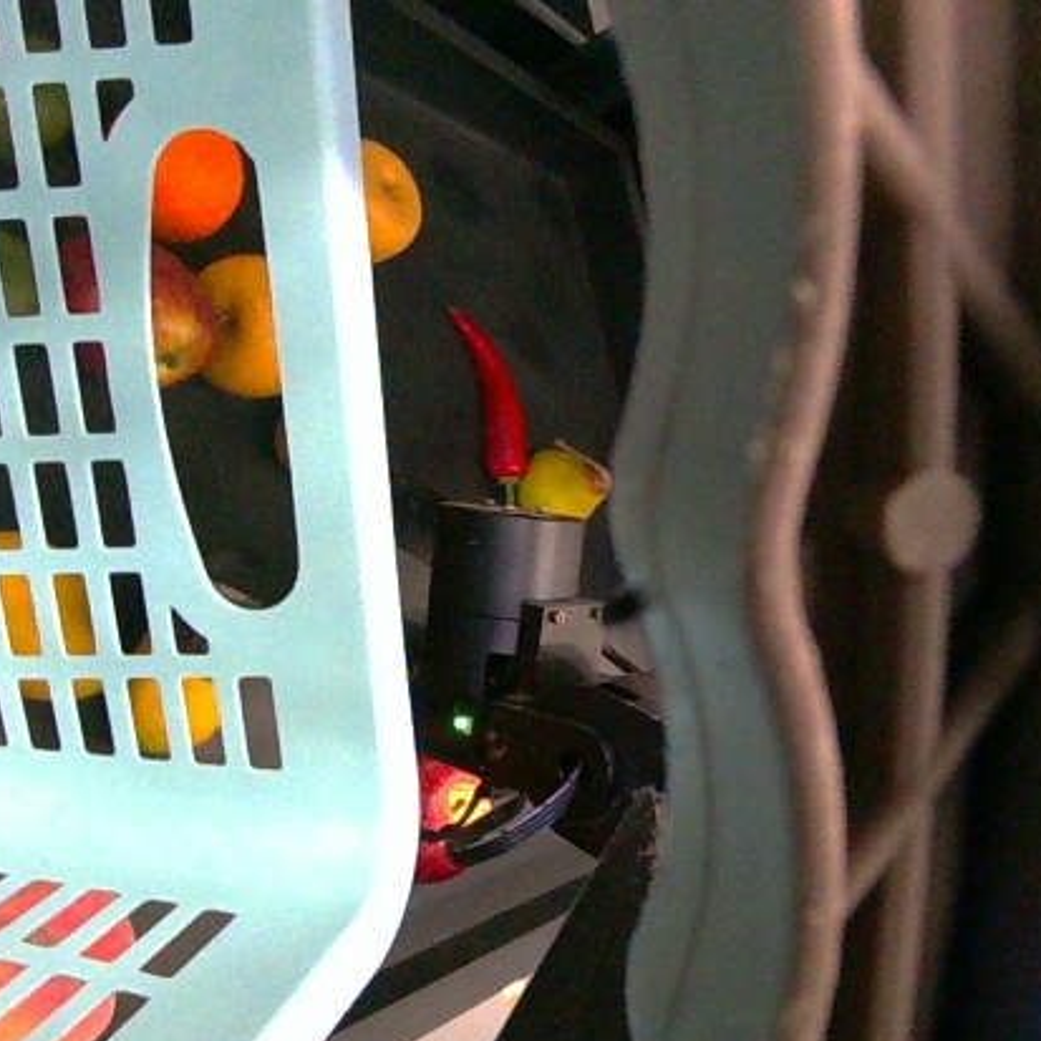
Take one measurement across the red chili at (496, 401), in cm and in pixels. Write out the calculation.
Real span ~ 13.3 cm
Edges: (477, 322), (516, 484)
Span in the image = sqrt((516 - 477)**2 + (484 - 322)**2) = 167 px
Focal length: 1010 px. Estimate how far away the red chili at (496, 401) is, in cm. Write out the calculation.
Depth = focal length * real span / span in the image = 1010 * 13.3 / 167 = 80.4 cm
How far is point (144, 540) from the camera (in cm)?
22.5
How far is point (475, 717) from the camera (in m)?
0.332
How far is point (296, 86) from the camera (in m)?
0.185
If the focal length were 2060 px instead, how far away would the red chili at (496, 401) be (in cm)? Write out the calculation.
Depth = focal length * real span / span in the image = 2060 * 13.3 / 167 = 164.1 cm
